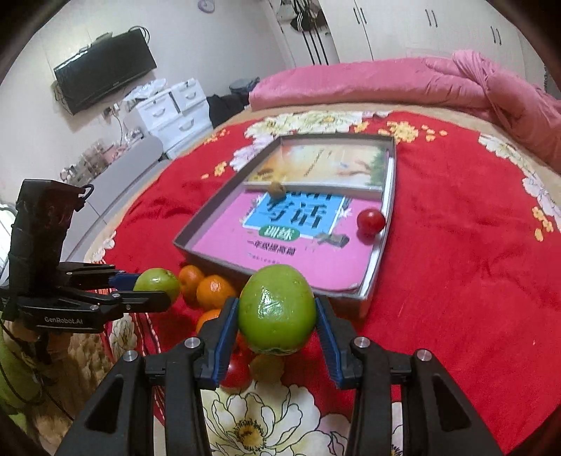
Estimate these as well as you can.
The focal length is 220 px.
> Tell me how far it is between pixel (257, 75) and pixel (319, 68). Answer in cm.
212.3 cm
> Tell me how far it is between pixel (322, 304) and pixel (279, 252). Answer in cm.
12.5 cm
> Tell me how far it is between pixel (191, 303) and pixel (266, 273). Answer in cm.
15.2 cm
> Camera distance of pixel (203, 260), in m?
0.215 m
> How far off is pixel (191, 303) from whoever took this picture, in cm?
22.4 cm
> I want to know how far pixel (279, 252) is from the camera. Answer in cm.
22.6 cm
